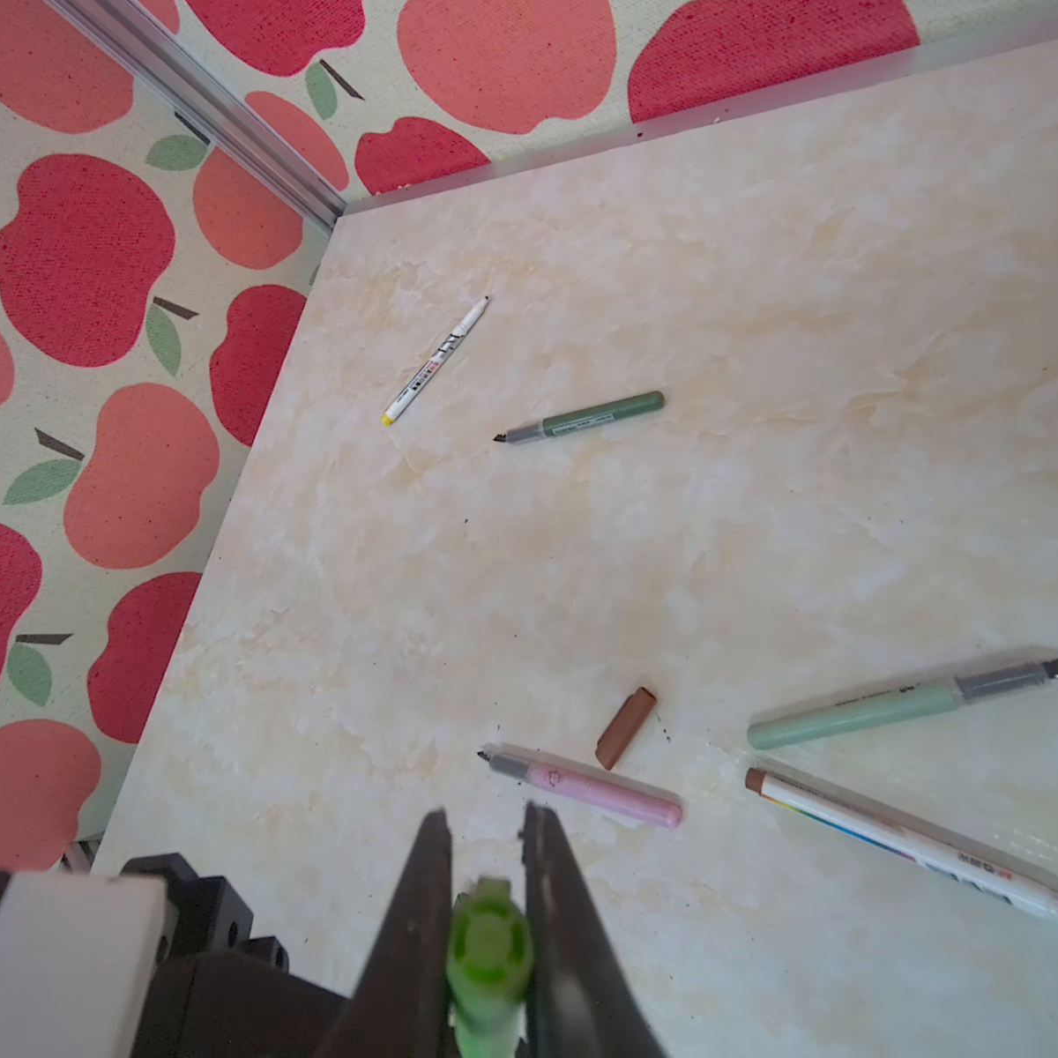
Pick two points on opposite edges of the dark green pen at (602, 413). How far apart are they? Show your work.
Actual size ≈ 11.8 cm
Edges: (496, 440), (664, 399)
Size in the image = √((664 − 496)² + (440 − 399)²) = 173 px
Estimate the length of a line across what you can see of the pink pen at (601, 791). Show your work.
Actual size ≈ 11.9 cm
Edges: (478, 752), (681, 817)
Size in the image = √((681 − 478)² + (817 − 752)²) = 213 px
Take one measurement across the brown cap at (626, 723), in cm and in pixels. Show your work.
Actual size ≈ 4.3 cm
Edges: (599, 762), (649, 691)
Size in the image = √((649 − 599)² + (762 − 691)²) = 87 px
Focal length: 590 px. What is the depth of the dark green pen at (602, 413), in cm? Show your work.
Depth = focal length × actual size / size in the image = 590 × 11.8 / 173 = 40.2 cm
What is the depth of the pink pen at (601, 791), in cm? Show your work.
Depth = focal length × actual size / size in the image = 590 × 11.9 / 213 = 33.0 cm
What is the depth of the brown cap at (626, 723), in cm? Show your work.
Depth = focal length × actual size / size in the image = 590 × 4.3 / 87 = 29.2 cm
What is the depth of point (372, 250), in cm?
61.3
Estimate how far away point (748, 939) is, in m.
0.255
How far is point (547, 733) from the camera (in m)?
0.338
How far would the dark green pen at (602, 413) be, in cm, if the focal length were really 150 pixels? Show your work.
Depth = focal length × actual size / size in the image = 150 × 11.8 / 173 = 10.2 cm
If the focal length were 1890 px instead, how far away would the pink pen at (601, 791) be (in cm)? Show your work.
Depth = focal length × actual size / size in the image = 1890 × 11.9 / 213 = 105.6 cm
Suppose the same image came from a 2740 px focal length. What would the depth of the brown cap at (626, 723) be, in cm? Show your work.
Depth = focal length × actual size / size in the image = 2740 × 4.3 / 87 = 135.4 cm
